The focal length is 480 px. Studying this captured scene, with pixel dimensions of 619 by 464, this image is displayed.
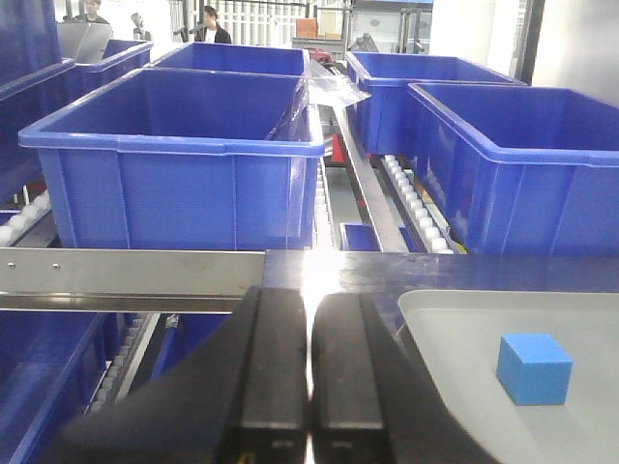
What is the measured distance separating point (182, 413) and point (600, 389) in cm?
38.3

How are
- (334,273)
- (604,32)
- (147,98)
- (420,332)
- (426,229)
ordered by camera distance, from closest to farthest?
1. (420,332)
2. (334,273)
3. (426,229)
4. (147,98)
5. (604,32)

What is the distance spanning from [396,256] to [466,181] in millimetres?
164

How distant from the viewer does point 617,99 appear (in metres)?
1.045

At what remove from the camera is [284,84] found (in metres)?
0.953

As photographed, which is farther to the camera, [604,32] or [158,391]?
[604,32]

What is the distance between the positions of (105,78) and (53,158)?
0.515 meters

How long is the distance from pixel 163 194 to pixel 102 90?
297 mm

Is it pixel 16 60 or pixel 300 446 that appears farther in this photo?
pixel 16 60

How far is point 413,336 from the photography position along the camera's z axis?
0.406m

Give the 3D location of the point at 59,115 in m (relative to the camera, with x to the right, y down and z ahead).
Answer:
(-0.304, -0.122, 0.615)

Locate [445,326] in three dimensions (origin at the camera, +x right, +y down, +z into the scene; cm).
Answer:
(13.0, 10.2, 42.3)

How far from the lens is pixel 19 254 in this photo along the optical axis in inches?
23.50

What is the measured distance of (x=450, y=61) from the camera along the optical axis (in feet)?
4.404

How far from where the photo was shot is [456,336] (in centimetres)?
40.8

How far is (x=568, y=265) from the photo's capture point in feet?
1.905

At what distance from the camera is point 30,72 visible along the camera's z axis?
80.7 centimetres

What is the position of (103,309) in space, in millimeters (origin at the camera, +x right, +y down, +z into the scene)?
(-256, 130, 635)

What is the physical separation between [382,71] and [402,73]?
5.8 cm

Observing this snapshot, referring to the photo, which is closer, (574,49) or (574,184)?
(574,184)

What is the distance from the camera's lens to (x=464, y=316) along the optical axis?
0.440 m

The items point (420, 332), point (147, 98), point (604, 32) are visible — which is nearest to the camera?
point (420, 332)

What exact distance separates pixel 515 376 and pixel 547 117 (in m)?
0.805
